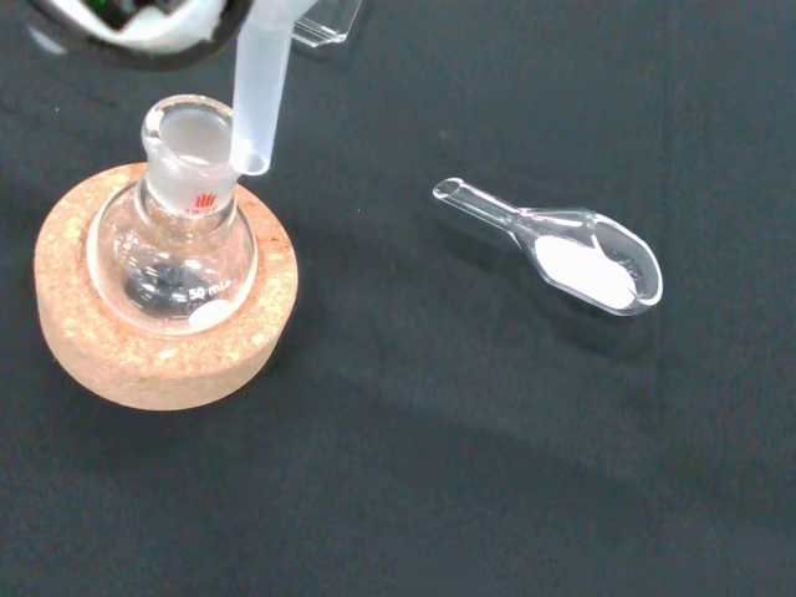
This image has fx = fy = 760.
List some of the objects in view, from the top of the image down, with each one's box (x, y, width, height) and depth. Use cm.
- clear glass container: [87, 95, 170, 240]; 21.4 cm
- cork ring stand: [35, 164, 262, 246]; 21.8 cm
- glass weighing funnel: [433, 178, 230, 138]; 32.3 cm
- white powder: [535, 236, 99, 74]; 32.5 cm

